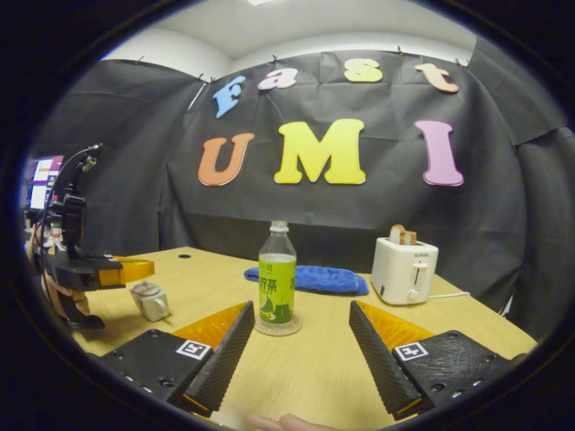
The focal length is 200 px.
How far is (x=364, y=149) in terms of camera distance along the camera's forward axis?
623 mm

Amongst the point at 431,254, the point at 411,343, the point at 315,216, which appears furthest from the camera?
the point at 315,216

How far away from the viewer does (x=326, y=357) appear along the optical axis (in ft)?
0.672

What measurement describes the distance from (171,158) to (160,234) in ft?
1.914

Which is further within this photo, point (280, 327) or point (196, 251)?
point (196, 251)

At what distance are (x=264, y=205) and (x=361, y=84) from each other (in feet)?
2.601

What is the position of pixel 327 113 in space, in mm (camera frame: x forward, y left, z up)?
(705, -159, 499)

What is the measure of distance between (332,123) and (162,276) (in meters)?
0.875

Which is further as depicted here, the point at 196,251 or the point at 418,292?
the point at 196,251

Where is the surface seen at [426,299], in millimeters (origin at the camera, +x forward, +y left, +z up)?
(321, -320, -225)

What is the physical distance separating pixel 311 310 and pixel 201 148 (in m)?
1.094

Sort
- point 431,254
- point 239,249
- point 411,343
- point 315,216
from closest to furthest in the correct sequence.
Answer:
point 411,343 → point 431,254 → point 315,216 → point 239,249

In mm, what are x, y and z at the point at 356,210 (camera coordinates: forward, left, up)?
(614, -231, 20)

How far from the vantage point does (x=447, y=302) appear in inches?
11.87

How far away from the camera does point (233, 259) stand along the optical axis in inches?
30.28

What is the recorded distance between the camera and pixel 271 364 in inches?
7.43

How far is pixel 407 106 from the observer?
552 mm

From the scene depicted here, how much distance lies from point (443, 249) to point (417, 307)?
0.301 m

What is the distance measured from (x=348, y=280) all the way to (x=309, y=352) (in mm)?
291

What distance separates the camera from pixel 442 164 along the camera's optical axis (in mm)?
469

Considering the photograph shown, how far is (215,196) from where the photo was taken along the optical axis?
888 mm

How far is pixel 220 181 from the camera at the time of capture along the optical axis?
890 mm

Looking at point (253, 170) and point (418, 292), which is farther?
point (253, 170)
